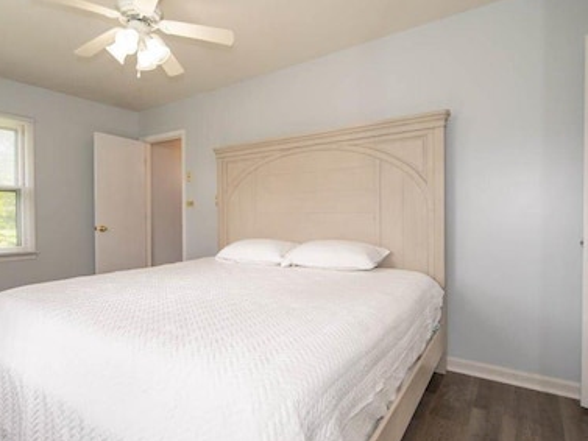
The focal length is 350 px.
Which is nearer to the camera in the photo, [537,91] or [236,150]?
[537,91]

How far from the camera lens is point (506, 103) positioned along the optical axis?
241 centimetres

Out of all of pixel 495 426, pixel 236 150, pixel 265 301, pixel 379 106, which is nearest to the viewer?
pixel 265 301

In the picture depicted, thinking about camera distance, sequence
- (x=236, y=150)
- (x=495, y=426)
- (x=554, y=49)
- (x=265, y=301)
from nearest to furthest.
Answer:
(x=265, y=301)
(x=495, y=426)
(x=554, y=49)
(x=236, y=150)

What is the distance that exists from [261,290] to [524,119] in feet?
6.28

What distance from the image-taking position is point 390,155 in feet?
8.71

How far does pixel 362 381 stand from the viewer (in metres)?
1.14

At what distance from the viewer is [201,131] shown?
3693 mm

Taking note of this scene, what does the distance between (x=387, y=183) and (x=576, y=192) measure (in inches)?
39.7

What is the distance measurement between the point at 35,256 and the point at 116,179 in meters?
1.17

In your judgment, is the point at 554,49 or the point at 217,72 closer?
the point at 554,49

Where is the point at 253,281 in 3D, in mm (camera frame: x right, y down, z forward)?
(-262, 352, 2006)

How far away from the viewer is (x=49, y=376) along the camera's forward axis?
3.53 feet

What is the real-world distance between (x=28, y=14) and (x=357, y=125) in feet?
7.81

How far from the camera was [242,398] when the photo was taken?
792mm

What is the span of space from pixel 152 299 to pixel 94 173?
276 cm

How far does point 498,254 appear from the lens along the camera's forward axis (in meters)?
2.45

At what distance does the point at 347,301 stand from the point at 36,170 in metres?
3.37

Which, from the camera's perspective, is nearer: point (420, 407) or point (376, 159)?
point (420, 407)

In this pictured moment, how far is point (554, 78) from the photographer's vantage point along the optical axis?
2306mm

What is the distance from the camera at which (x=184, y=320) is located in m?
1.20

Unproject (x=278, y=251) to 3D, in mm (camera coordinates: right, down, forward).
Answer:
(-157, 239, 2679)

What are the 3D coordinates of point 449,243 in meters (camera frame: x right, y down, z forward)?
(1.01, 0.16, 2.57)
